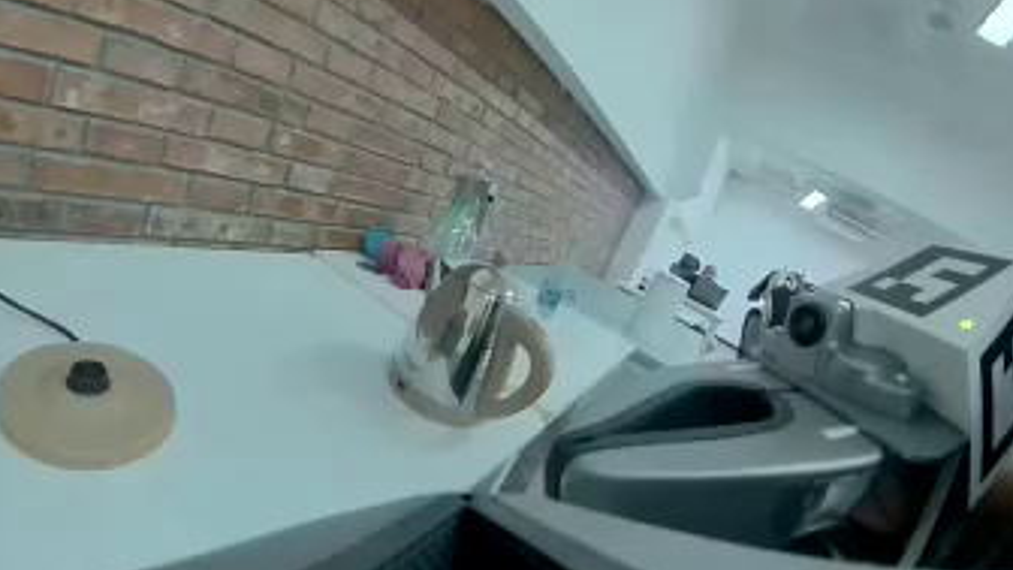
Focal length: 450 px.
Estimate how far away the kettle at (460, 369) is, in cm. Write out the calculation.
Real span ≈ 18.3 cm
Opposite edges: (420, 410), (522, 307)
Span in the image = √((522 - 420)² + (410 - 307)²) = 145 px
Depth = focal length · real span / span in the image = 450 · 18.3 / 145 = 56.8 cm
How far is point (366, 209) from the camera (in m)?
1.030
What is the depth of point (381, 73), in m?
0.883
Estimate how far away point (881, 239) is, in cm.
387.3
